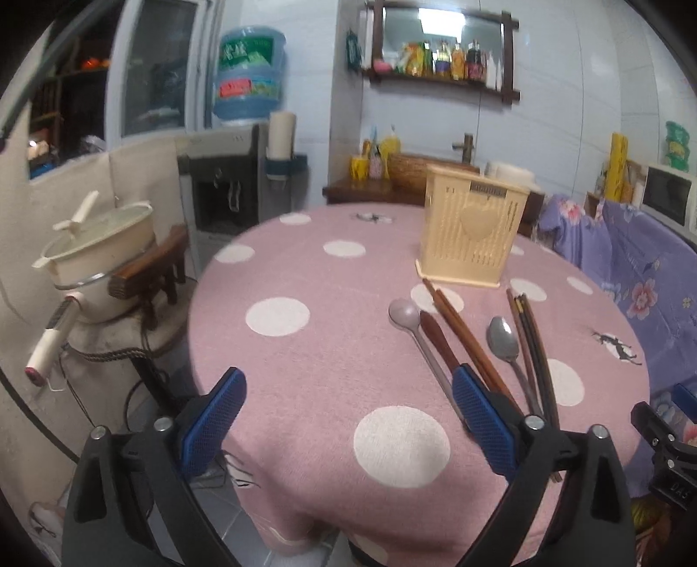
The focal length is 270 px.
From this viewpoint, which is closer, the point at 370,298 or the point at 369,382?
the point at 369,382

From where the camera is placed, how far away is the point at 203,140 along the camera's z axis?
73.4 centimetres

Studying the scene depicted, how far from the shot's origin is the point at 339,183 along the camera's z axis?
1.033 meters

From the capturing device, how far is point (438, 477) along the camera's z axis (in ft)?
0.457

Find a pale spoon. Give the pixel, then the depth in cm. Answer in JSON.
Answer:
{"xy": [414, 332], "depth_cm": 26.9}

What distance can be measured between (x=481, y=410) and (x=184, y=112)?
4.007ft

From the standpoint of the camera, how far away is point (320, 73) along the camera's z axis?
766 mm

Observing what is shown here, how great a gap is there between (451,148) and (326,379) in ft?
4.255

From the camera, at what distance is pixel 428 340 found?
0.859ft

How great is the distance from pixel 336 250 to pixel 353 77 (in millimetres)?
1031

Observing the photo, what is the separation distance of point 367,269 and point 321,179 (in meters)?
0.754

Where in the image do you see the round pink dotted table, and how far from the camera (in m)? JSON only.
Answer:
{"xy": [331, 340], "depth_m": 0.254}

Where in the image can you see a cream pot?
(100, 253)

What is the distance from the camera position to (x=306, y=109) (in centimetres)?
85.9

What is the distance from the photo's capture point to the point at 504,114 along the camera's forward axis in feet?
3.012

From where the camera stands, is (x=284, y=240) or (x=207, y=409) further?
(x=284, y=240)

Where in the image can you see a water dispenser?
[227,192]

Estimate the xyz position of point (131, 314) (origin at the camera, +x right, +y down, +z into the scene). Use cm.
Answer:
(-42.2, 4.3, 38.9)

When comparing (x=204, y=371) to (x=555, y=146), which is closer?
(x=204, y=371)

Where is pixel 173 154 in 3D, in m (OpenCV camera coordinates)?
(-0.658, -0.516, 0.743)

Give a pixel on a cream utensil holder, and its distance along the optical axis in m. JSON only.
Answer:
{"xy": [473, 233], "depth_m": 0.324}

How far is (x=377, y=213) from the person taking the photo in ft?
2.166
